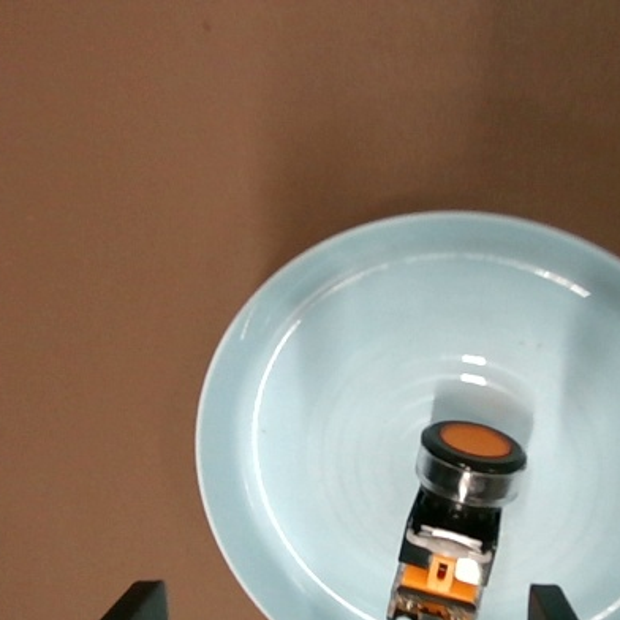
| pale blue plate (x, y) | <320, 476> |
| pixel of the orange switch | <456, 524> |
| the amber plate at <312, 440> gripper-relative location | Can't see any amber plate |
